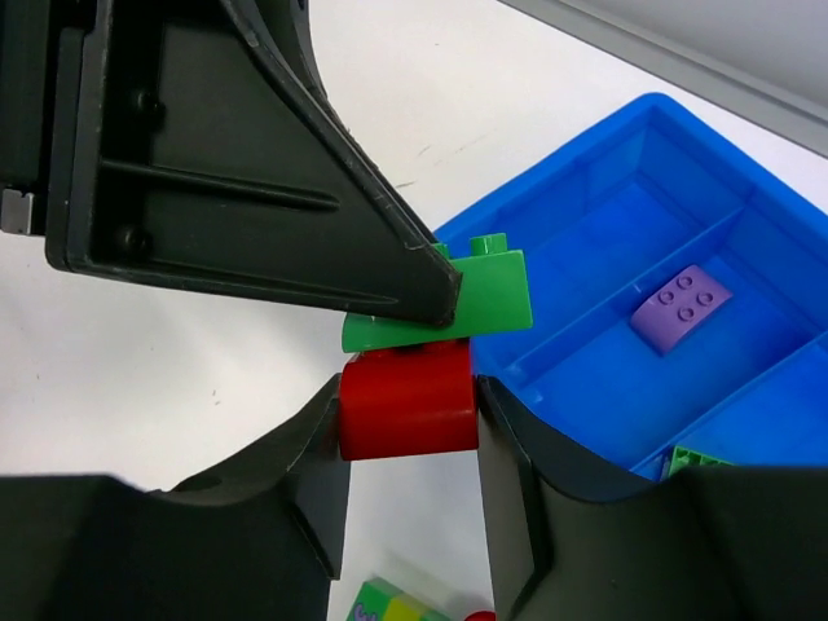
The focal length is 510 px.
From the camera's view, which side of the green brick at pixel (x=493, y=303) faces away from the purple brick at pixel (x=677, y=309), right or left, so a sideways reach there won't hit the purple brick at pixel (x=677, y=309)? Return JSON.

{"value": "left"}

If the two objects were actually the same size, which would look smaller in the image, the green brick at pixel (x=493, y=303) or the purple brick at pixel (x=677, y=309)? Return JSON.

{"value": "the purple brick"}

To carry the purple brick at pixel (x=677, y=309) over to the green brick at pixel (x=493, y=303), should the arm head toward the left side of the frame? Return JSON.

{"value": "yes"}

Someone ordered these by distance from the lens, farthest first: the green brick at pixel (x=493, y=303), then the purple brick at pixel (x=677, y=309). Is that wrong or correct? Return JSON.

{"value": "wrong"}

